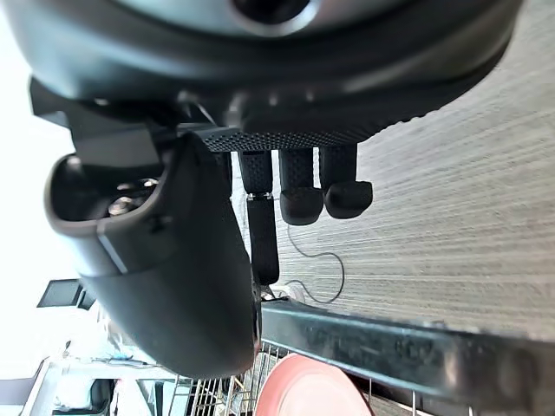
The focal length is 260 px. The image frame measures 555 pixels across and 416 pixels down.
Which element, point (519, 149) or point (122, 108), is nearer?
point (122, 108)

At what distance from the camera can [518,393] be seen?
0.144ft

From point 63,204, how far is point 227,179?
7.0cm

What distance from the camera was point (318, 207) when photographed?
5.21 inches

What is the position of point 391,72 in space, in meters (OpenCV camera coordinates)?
(0.020, -0.026, 0.048)

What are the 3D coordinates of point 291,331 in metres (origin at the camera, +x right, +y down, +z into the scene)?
(0.003, 0.041, 0.089)

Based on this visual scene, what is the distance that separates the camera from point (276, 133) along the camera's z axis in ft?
0.246

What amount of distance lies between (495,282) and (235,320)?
20.8 centimetres

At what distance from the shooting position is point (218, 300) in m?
0.066

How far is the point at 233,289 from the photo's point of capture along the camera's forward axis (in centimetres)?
7.0

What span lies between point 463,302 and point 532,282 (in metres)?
0.047

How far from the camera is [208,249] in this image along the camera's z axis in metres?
0.061

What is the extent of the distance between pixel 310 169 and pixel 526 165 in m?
0.170

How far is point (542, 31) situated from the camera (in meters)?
0.181

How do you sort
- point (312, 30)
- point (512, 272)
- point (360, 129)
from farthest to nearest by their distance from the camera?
point (512, 272), point (360, 129), point (312, 30)

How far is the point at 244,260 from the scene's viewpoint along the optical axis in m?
0.078

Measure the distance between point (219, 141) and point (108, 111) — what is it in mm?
33

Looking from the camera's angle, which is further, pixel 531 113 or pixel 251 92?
pixel 531 113

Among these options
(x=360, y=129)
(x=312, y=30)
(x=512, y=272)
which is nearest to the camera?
(x=312, y=30)

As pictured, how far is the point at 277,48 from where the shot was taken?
0.045 meters

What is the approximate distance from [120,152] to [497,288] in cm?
24.4

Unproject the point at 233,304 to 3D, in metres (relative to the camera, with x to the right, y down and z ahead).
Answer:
(-0.013, 0.025, 0.070)
